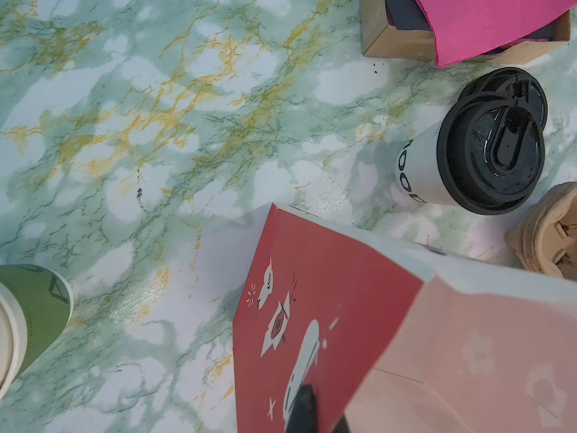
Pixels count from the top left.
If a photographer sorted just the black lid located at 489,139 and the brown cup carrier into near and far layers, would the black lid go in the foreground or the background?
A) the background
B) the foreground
B)
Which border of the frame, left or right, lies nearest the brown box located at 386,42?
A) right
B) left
A)
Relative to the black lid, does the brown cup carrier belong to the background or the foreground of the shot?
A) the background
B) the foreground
A)
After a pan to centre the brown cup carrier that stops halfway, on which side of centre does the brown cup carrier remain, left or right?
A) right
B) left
A)
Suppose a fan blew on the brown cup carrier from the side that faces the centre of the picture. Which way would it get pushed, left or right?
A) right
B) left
A)
